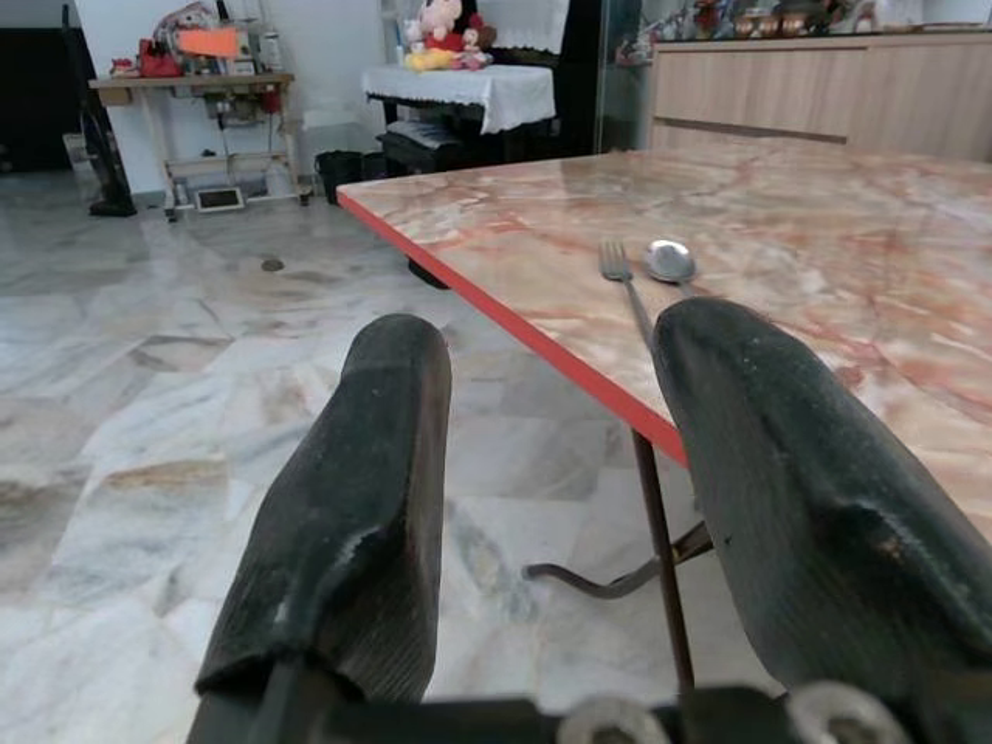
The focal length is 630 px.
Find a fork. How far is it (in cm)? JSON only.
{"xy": [614, 267], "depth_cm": 50.8}
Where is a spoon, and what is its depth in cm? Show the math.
Pixel: (670, 259)
Endpoints: (649, 251), (695, 275)
Size in the image = sqrt((695 - 649)**2 + (275 - 251)**2) = 52 px
Real size ~ 4.0 cm
Depth = focal length * real size / size in the image = 630 * 4.0 / 52 = 48.5 cm
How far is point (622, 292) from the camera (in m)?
0.467
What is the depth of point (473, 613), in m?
1.128
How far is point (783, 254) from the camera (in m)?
0.544
